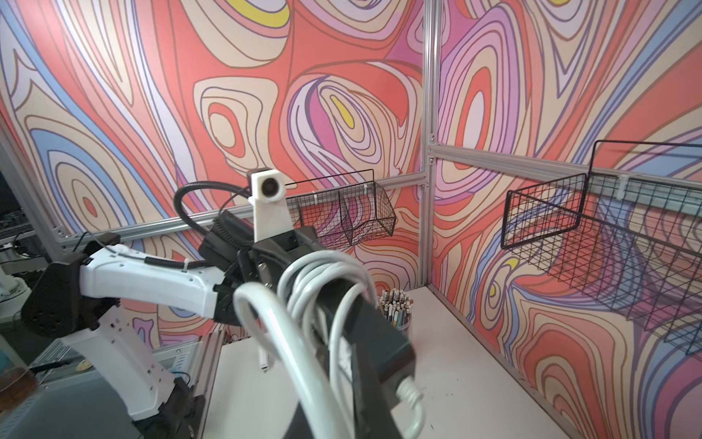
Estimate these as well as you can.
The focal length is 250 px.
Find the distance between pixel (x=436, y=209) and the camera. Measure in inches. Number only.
32.3
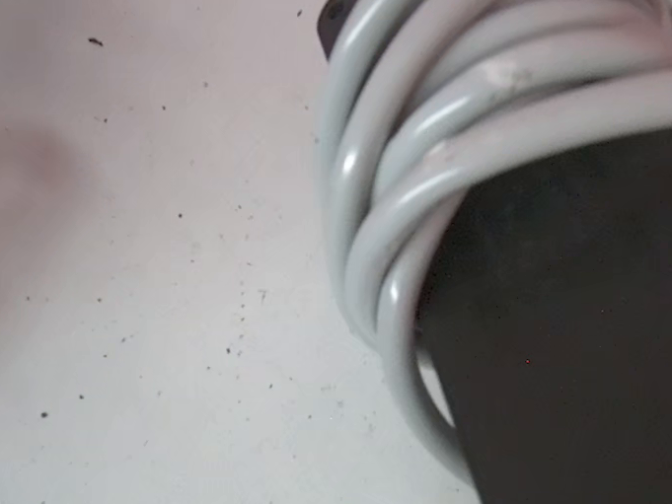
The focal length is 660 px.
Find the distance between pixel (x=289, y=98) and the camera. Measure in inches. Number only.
8.9
